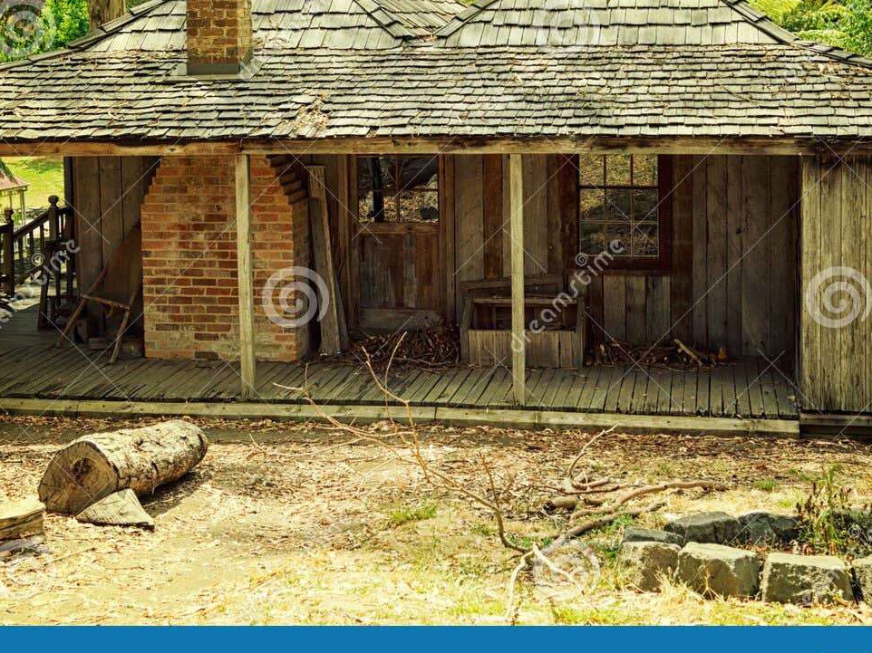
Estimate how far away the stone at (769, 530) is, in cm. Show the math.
Endpoints: (739, 521), (800, 525)
True span ≈ 38.2 cm
Span in the image = sqrt((800 - 739)^2 + (525 - 521)^2) = 61 px
Focal length ≈ 1270 px
Depth = focal length * true span / span in the image = 1270 * 38.2 / 61 = 795.3 cm
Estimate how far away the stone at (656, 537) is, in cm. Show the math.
Endpoints: (622, 533), (683, 537)
True span ≈ 36.7 cm
Span in the image = sqrt((683 - 622)^2 + (537 - 533)^2) = 61 px
Depth = focal length * true span / span in the image = 1270 * 36.7 / 61 = 764.1 cm
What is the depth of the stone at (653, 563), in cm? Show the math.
Endpoints: (619, 564), (678, 564)
True span ≈ 34.3 cm
Span in the image = 678 - 619 = 59 px
Depth = focal length * true span / span in the image = 1270 * 34.3 / 59 = 738.3 cm
